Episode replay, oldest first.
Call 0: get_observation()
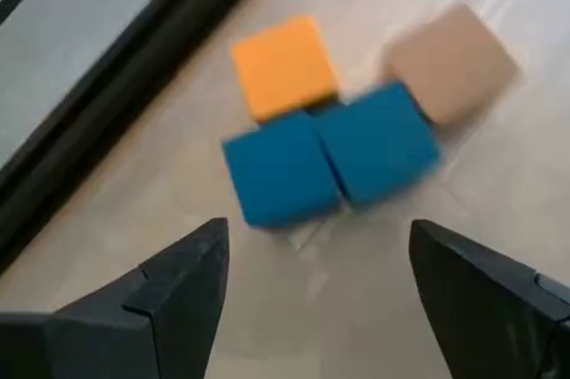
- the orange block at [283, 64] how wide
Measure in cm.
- 3.0cm
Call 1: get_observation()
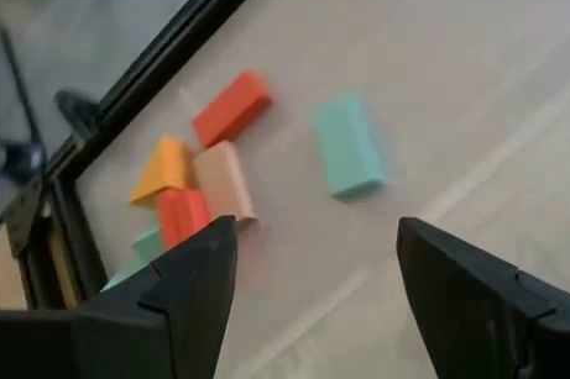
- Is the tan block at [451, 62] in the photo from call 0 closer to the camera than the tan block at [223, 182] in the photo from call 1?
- yes
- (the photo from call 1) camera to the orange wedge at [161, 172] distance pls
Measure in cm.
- 30.2cm
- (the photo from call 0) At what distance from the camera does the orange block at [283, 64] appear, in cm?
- 13.0cm
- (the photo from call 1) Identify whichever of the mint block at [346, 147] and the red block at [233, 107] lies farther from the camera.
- the red block
